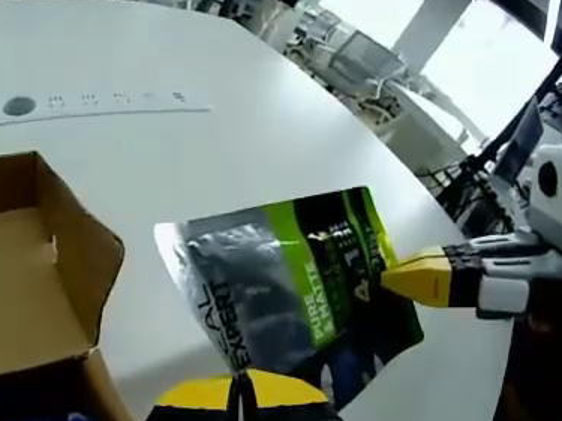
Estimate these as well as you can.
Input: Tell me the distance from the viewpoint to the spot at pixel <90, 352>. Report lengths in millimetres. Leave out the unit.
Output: 81
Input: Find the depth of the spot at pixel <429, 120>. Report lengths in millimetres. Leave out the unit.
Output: 1890
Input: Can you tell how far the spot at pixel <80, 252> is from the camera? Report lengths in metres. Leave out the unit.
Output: 0.102
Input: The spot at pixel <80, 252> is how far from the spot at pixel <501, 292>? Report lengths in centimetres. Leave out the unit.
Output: 20.8
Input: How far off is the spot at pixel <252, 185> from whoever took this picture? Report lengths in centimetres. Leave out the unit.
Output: 34.0
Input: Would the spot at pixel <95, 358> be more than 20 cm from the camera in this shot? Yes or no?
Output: No.
